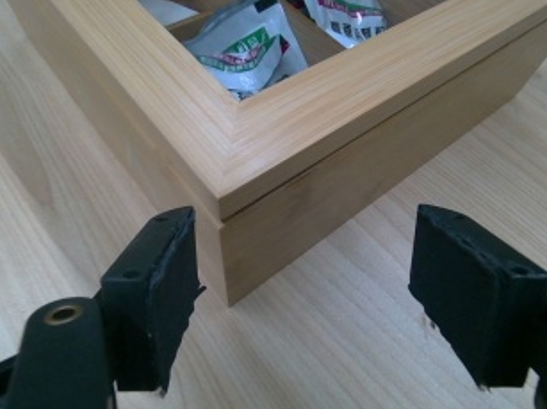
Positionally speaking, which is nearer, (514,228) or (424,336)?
(424,336)

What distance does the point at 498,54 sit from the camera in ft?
0.52

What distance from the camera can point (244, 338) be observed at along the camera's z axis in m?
0.16

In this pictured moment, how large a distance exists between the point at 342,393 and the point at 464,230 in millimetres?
100

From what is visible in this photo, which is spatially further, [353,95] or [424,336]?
[424,336]

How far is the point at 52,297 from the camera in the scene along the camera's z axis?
0.17m

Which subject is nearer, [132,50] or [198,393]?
[132,50]

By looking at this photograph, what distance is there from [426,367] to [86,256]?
15.7 centimetres

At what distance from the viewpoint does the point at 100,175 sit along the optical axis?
0.20 metres

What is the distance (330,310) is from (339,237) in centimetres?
3.7

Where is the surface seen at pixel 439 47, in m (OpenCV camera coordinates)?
(0.057, -0.054, 0.132)

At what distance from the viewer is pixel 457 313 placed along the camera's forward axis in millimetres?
82

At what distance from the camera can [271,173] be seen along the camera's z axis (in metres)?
0.10

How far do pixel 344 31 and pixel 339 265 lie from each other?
10.7 cm

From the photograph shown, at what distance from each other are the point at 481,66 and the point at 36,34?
0.23 m

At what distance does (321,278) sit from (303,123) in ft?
0.30

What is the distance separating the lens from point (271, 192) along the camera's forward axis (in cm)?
10.9

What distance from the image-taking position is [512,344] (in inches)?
2.81

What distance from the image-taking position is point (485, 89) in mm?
187

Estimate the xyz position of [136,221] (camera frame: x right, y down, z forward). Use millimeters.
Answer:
(-66, 8, 187)

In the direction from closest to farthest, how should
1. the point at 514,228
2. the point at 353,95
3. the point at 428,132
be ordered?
the point at 353,95, the point at 428,132, the point at 514,228

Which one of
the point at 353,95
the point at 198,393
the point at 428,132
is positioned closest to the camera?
the point at 353,95

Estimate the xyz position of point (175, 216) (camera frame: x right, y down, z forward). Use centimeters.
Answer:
(-2.3, 0.3, 9.2)
